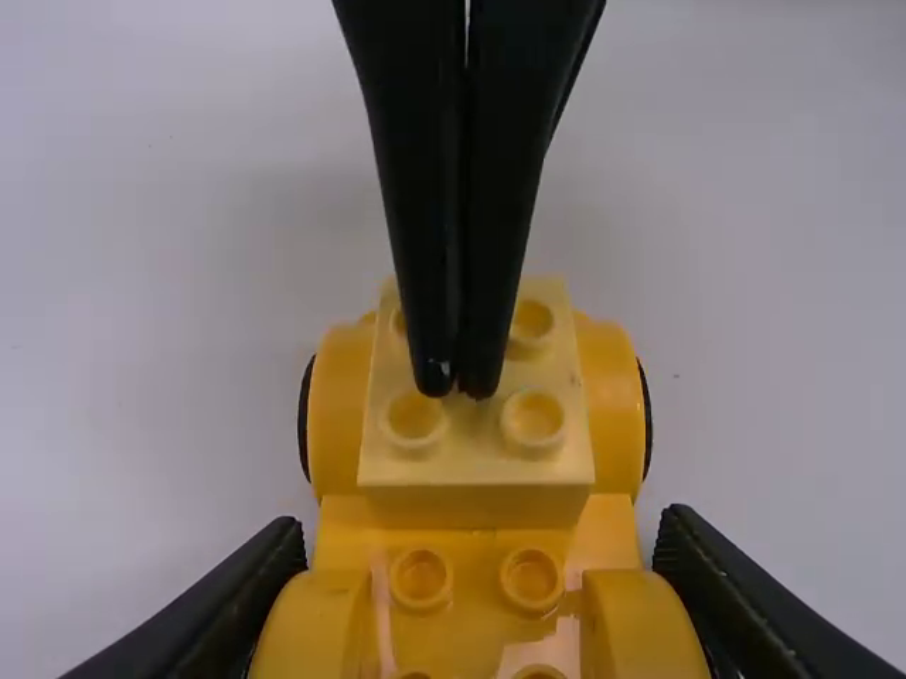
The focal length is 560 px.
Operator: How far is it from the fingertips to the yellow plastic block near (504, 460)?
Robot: Something like 0.026 metres.
